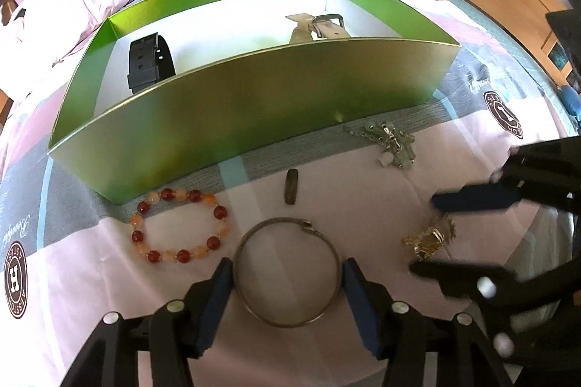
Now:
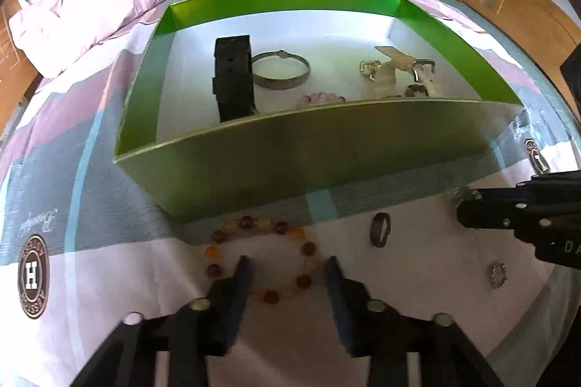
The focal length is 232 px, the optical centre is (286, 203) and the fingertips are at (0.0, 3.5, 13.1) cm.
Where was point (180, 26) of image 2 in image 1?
[121, 33]
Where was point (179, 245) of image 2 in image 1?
[114, 223]
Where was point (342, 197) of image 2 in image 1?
[254, 160]
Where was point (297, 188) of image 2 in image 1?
[211, 158]
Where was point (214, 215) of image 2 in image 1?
[142, 193]
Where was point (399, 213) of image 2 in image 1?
[313, 169]
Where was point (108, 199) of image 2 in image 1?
[65, 197]
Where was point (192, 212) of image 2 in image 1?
[125, 193]
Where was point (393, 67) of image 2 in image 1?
[304, 31]
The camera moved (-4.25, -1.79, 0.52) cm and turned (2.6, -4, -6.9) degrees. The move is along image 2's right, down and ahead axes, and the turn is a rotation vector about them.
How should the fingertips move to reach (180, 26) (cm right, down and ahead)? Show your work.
Same point in image 1: (121, 33)
Lens distortion: too large to triangulate
Estimated depth ≈ 16.5 cm
Right of the camera ≈ -10.8 cm
Down from the camera ≈ -18.0 cm
From the fingertips = (right, down, depth) - fingertips = (-10.8, -18.0, 16.5) - (0.0, 3.5, 13.1) = (-10.8, -21.5, 3.4) cm
Between the fingers? no
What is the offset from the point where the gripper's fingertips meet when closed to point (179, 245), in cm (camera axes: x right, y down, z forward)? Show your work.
Same point in image 1: (114, 223)
Lens distortion: too large to triangulate
Estimated depth ≈ 11.9 cm
Right of the camera ≈ -6.0 cm
Down from the camera ≈ 2.3 cm
From the fingertips = (right, down, depth) - fingertips = (-6.0, 2.3, 11.9) - (0.0, 3.5, 13.1) = (-6.0, -1.2, -1.2) cm
Between the fingers? no
